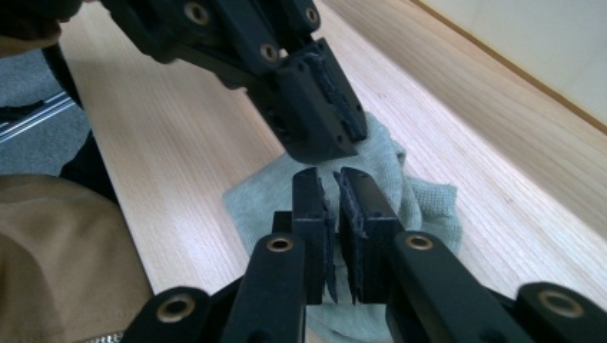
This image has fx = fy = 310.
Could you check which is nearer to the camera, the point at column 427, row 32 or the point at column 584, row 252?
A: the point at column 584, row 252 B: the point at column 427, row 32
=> A
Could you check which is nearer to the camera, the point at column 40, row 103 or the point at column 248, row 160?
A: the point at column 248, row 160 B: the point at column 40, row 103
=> A
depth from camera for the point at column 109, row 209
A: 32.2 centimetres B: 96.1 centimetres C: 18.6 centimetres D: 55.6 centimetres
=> C
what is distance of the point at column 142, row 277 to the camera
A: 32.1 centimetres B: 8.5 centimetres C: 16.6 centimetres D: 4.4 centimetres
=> C
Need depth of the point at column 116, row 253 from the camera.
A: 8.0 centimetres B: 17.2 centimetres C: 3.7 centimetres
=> B
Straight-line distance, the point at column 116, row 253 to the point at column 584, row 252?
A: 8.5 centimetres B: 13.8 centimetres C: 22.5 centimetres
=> C
